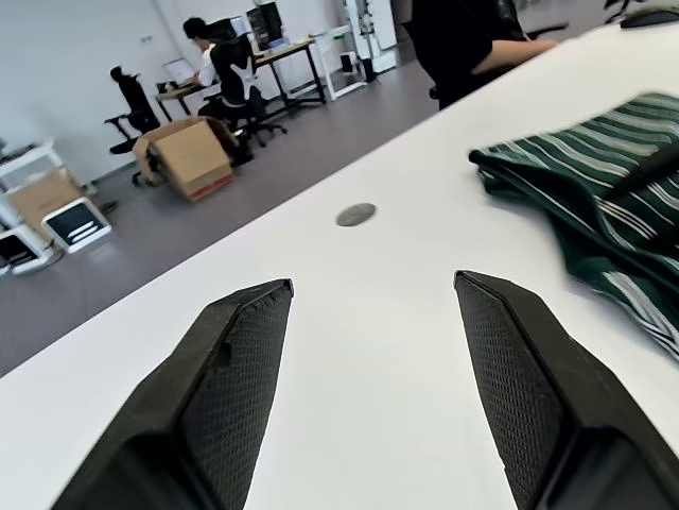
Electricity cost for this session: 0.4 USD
How far does pixel (502, 286) lie from the point of view of this shot?
Answer:
About 76 millimetres.
Looking at this photo, would you say pixel (404, 222) is nearer to the camera than pixel (390, 460)? (Y/N)
Answer:
N.
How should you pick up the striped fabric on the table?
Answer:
Pinch a raised fold gently
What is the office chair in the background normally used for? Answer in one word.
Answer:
Sitting
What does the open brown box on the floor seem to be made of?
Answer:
Cardboard
what is distance of the small grey round cap at (357, 215) to the camera
Answer:
About 424 millimetres.
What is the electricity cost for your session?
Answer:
The electricity cost for this session is 0.4 USD.
